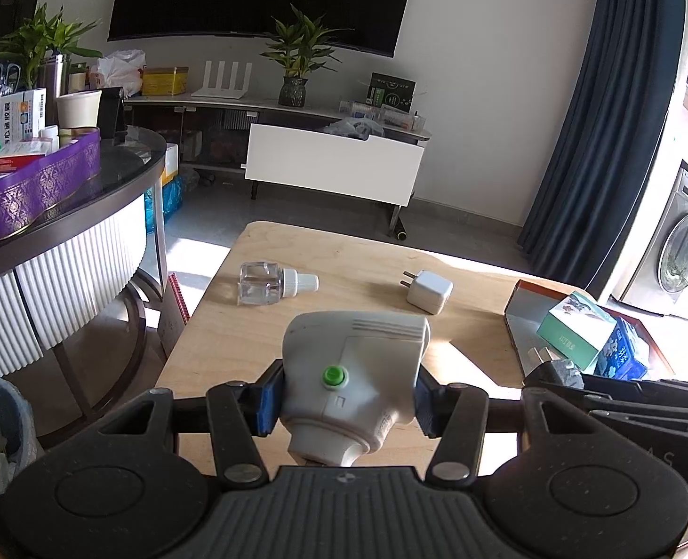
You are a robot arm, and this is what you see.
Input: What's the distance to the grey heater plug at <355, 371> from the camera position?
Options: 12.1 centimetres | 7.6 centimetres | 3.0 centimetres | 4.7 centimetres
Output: 12.1 centimetres
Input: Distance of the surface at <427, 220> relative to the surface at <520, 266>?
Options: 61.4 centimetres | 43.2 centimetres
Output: 43.2 centimetres
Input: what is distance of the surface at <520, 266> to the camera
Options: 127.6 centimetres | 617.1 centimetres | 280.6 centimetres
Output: 127.6 centimetres
